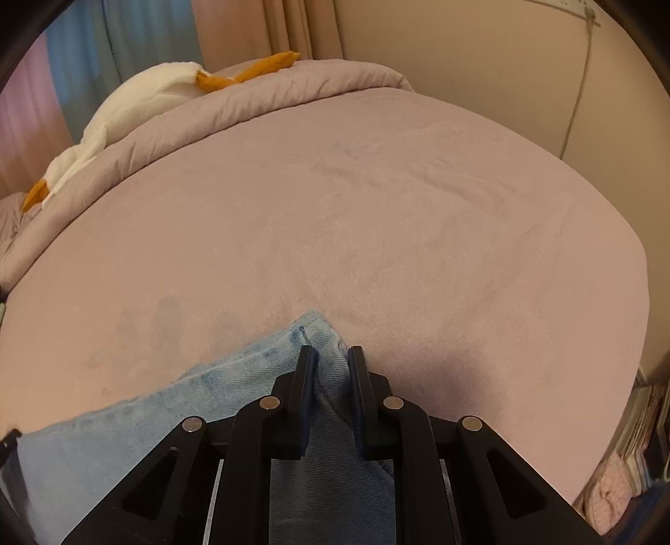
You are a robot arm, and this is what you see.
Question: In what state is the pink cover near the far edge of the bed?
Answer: Rolled or folded back

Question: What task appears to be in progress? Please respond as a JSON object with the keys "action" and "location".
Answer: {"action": "handling a piece of fabric with a gripper", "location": "on a bed"}

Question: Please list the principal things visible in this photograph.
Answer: Bed with pink bedding, blue denim item, white and orange plush toy, curtains, wall, cable, black gripper

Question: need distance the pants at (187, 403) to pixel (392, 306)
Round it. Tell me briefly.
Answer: From the pants at (187, 403) to pixel (392, 306) it is 5in.

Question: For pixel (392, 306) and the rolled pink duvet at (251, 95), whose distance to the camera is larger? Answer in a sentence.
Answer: Between pixel (392, 306) and the rolled pink duvet at (251, 95), the one lying at greater depth is the rolled pink duvet at (251, 95).

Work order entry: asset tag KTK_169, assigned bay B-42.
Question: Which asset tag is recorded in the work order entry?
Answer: The recorded asset tag is KTK_169.

